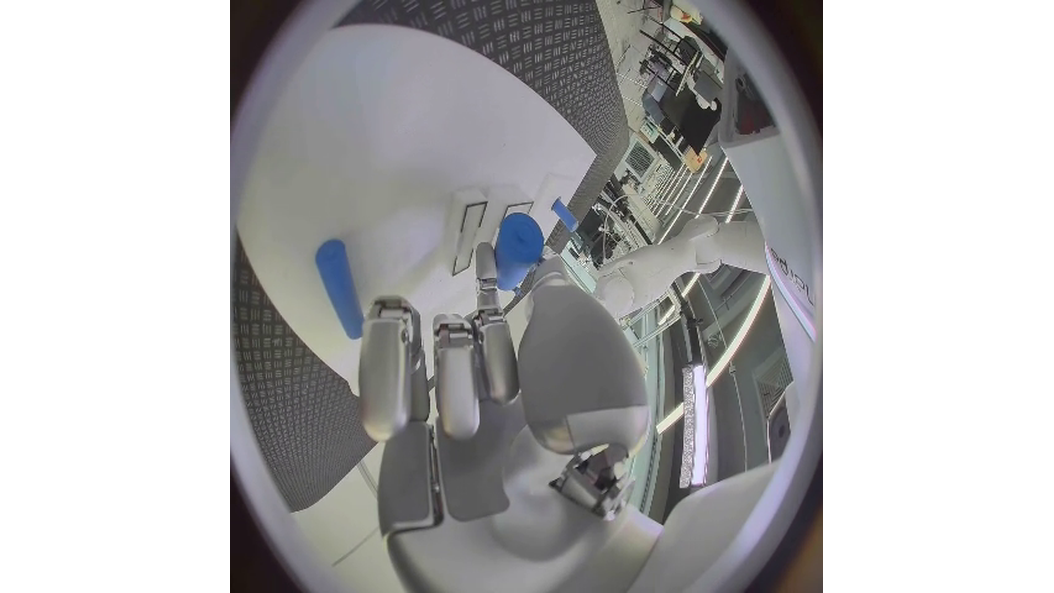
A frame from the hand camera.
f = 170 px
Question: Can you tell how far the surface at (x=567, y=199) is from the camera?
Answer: ~272 millimetres

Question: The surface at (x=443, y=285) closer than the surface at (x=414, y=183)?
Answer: No

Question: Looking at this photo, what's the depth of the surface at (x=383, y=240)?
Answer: ~70 millimetres

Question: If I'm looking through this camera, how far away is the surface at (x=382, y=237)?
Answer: ~69 millimetres

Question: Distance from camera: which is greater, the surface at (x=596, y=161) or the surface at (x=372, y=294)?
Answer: The surface at (x=596, y=161)

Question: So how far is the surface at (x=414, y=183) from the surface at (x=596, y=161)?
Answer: ~327 millimetres

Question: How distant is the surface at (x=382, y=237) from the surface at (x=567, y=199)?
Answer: ~282 millimetres

